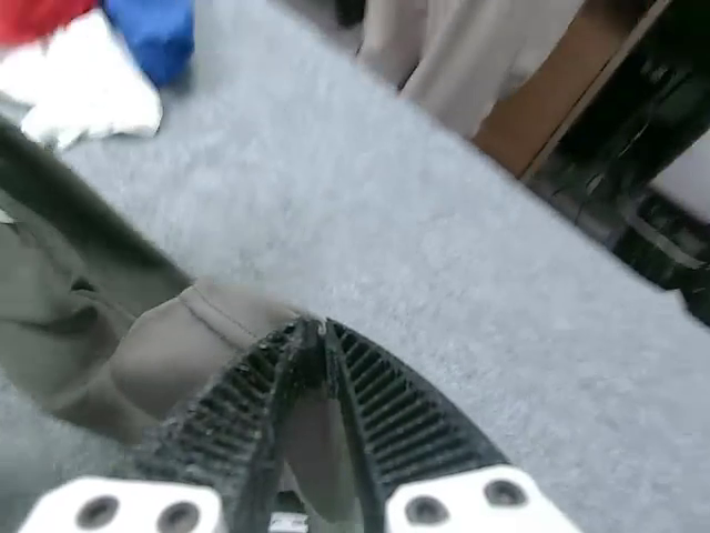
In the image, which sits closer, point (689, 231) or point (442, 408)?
point (442, 408)

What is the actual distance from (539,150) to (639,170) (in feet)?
1.780

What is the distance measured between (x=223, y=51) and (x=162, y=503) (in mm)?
551

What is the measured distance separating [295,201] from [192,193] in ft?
0.292

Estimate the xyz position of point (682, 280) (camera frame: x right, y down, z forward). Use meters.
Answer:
(0.837, 0.051, 1.268)

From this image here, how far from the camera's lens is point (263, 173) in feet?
1.513

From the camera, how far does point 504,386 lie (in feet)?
1.250

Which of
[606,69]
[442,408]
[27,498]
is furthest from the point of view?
[606,69]

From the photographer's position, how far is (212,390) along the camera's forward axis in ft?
0.343

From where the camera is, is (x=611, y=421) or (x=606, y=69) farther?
(x=606, y=69)

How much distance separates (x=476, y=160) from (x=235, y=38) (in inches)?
11.72

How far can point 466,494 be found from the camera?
0.077 metres

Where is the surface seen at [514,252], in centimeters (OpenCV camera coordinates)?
(14.9, -0.7, 45.3)

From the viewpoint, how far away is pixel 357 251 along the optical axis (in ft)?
1.410

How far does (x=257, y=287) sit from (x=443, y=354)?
0.154 meters

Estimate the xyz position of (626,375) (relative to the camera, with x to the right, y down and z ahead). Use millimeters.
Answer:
(220, 92, 402)

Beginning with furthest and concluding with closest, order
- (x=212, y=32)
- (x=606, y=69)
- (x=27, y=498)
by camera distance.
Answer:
(x=606, y=69) → (x=212, y=32) → (x=27, y=498)

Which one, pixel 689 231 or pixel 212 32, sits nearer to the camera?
pixel 212 32

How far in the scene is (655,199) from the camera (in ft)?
4.505

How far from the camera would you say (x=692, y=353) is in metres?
0.422

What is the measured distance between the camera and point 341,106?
0.527 metres

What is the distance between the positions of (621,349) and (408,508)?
402 mm

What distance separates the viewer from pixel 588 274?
0.452 m
